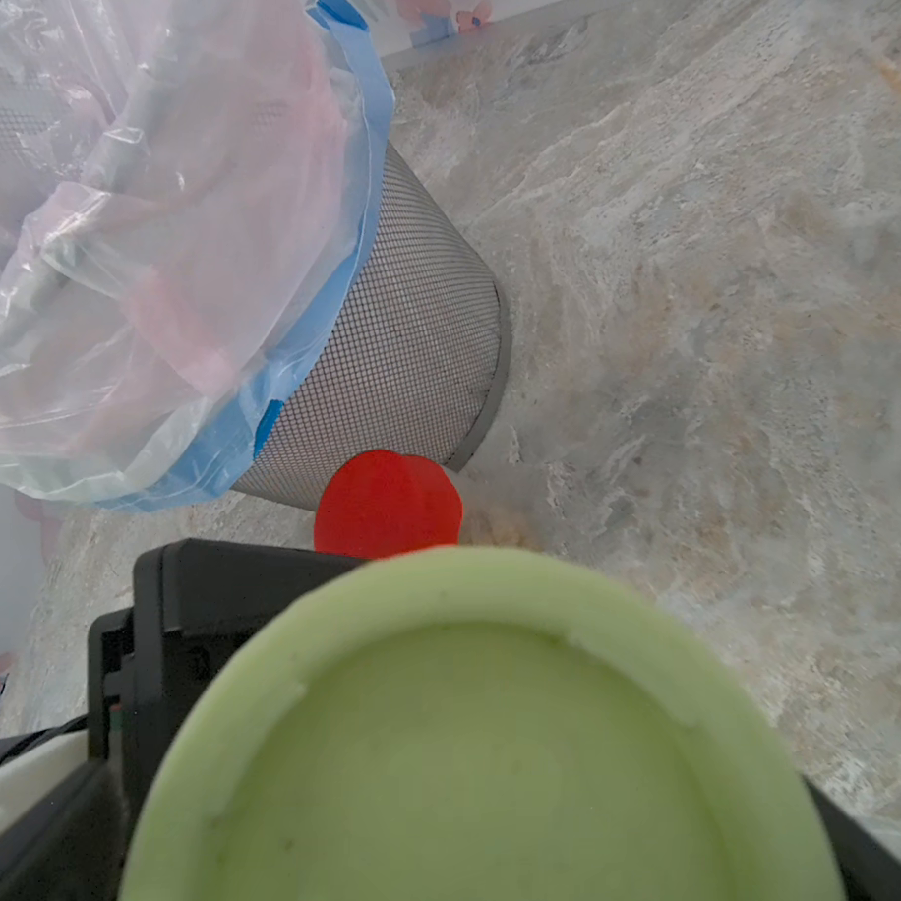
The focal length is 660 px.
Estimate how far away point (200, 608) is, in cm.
14.6
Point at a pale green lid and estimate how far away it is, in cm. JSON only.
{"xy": [481, 877], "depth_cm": 7.8}
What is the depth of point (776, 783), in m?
0.073
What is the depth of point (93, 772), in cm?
9.1
